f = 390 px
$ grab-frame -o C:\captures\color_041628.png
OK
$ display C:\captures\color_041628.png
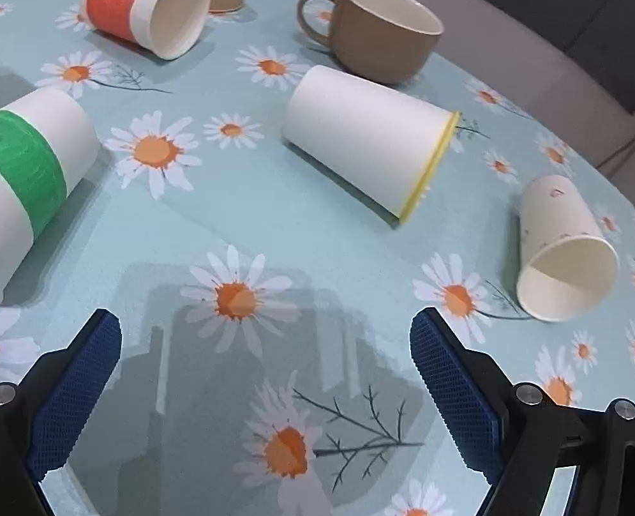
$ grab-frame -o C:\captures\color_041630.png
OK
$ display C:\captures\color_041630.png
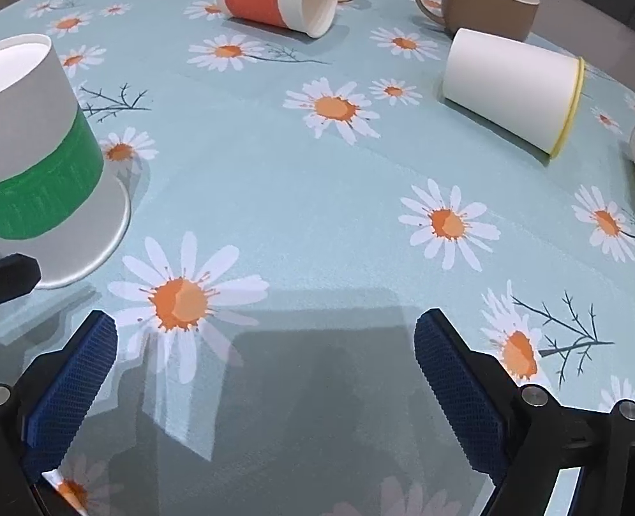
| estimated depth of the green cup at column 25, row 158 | 4 in |
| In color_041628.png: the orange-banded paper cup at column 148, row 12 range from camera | 8 in |
